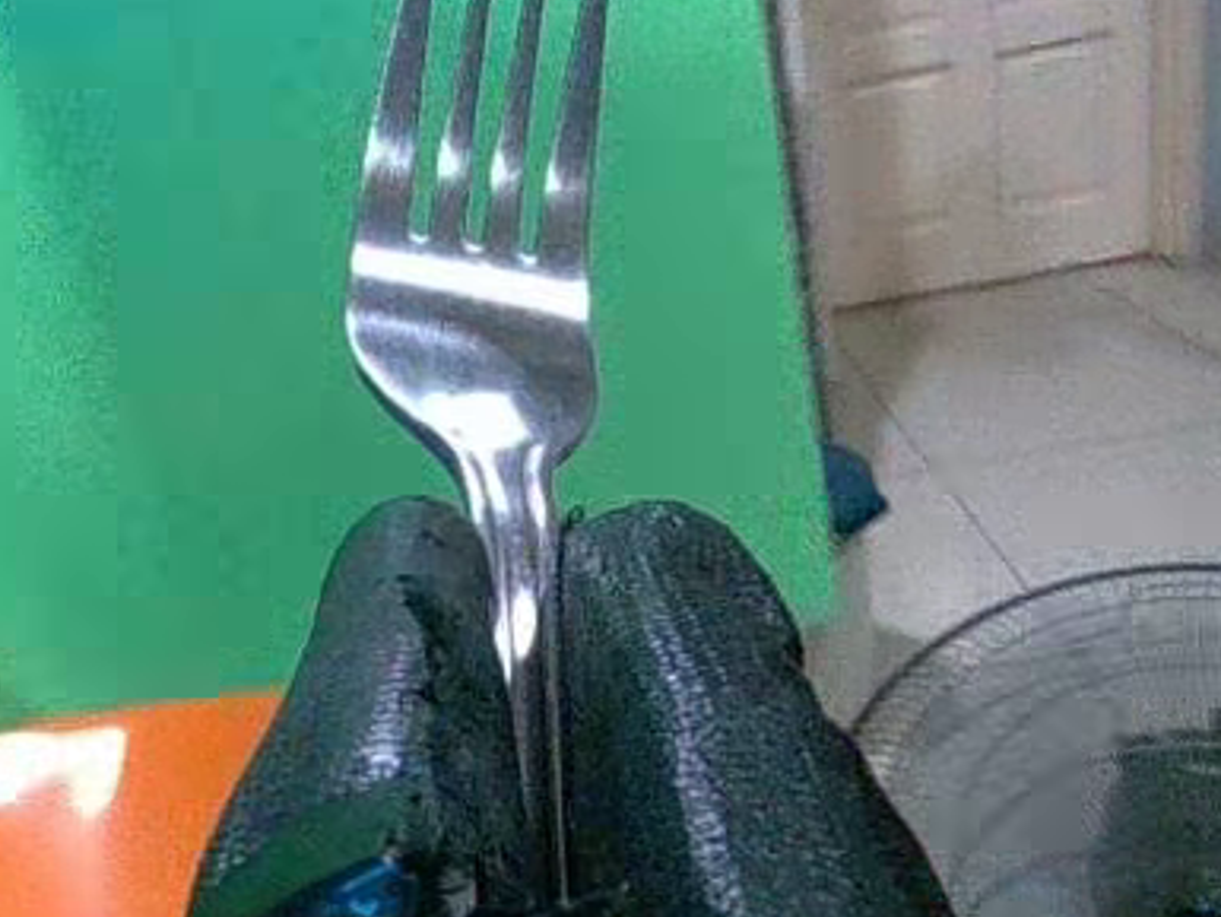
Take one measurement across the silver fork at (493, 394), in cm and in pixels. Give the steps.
Actual span ≈ 2.0 cm
Edges: (375, 390), (594, 398)
Span in pixels = √((594 − 375)² + (398 − 390)²) = 219 px
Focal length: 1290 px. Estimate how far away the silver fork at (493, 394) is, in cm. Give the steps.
Distance from the camera = focal length × actual span ÷ span in pixels = 1290 × 2.0 ÷ 219 = 11.8 cm
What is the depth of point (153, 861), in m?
0.348
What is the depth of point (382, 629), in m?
0.075
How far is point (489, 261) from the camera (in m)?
0.124
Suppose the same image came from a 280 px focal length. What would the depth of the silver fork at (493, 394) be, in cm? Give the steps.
Distance from the camera = focal length × actual span ÷ span in pixels = 280 × 2.0 ÷ 219 = 2.6 cm
